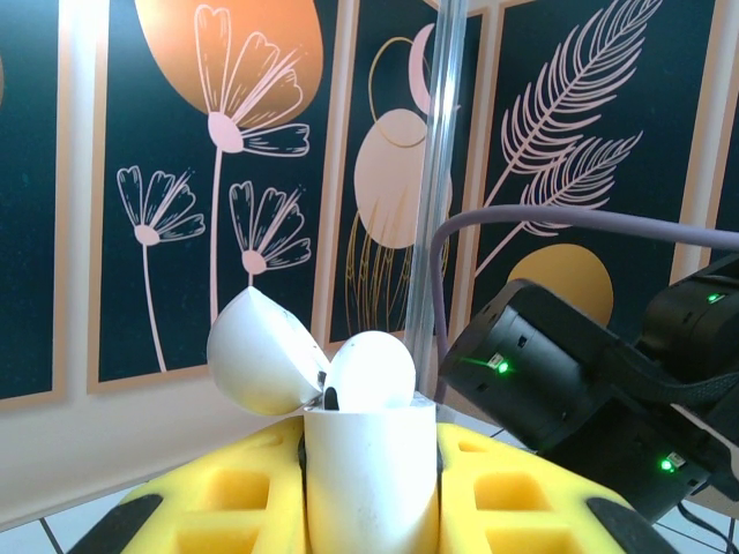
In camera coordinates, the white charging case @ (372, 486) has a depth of 2.5 inches.
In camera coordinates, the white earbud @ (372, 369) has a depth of 3.1 inches.
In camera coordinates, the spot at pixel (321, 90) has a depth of 26.4 inches.
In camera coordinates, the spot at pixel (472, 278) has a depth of 33.8 inches.
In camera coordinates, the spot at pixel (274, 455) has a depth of 2.8 inches.
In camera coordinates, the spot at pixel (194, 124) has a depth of 21.2 inches.
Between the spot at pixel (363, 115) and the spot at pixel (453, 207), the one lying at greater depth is the spot at pixel (453, 207).
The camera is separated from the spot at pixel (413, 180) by 34.2 inches.
